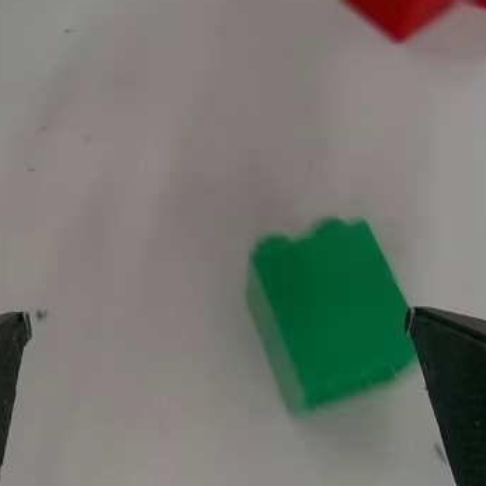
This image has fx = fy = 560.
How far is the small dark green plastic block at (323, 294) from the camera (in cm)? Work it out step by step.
Actual span ≈ 4.3 cm
Edges: (302, 237), (360, 391)
Span in the image = √((360 − 302)² + (391 − 237)²) = 165 px
Distance from the camera = focal length × actual span / span in the image = 560 × 4.3 / 165 = 14.6 cm
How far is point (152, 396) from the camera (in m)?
0.16
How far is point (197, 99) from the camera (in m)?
0.21
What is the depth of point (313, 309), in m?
0.14
